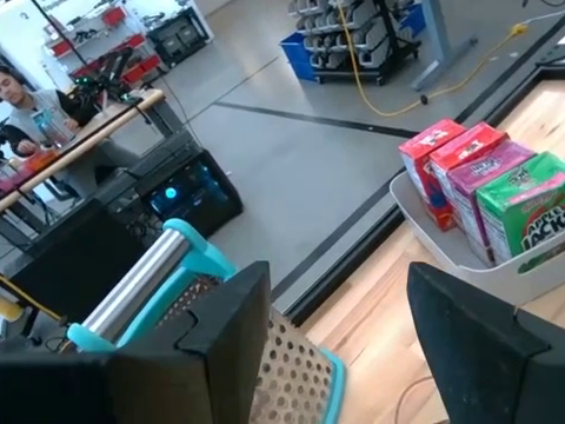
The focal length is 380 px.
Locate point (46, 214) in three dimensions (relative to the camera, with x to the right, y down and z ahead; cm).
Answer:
(-166.5, 2.1, 278.9)

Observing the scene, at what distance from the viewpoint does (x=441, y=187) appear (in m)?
0.44

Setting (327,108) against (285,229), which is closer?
(285,229)

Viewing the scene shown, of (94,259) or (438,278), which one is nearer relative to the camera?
(438,278)

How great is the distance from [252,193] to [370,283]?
7.427ft

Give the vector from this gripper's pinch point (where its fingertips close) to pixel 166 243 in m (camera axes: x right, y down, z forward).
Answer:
(-0.105, 0.004, 0.189)

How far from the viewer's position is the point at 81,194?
9.821ft

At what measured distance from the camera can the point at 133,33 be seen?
187.27 inches

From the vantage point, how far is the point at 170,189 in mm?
2387

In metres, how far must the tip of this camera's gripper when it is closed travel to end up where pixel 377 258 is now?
0.42

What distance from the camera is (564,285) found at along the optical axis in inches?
14.09

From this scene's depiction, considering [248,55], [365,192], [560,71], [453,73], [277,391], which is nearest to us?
[277,391]

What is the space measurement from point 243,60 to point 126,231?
11.505 feet

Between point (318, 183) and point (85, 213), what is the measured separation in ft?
4.54

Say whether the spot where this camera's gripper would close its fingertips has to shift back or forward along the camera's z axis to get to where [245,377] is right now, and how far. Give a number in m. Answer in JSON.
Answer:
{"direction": "back", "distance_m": 0.027}

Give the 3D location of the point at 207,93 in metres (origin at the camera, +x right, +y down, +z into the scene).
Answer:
(-0.938, -1.499, 4.903)

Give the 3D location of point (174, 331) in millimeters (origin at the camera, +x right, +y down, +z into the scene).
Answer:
(-19, 21, 67)

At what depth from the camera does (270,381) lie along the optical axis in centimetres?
32.3

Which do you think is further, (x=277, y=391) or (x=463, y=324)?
(x=277, y=391)

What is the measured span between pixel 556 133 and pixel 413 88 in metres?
2.40

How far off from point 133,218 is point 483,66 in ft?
8.20

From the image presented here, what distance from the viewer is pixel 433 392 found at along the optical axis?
0.35 m

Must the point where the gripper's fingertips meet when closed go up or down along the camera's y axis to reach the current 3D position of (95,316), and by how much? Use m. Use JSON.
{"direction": "down", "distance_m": 0.050}

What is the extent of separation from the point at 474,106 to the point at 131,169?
2.15 meters

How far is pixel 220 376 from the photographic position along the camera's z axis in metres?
0.07

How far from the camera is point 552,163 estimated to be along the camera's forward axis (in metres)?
0.32

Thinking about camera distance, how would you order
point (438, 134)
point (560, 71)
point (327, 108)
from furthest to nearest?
point (327, 108), point (560, 71), point (438, 134)
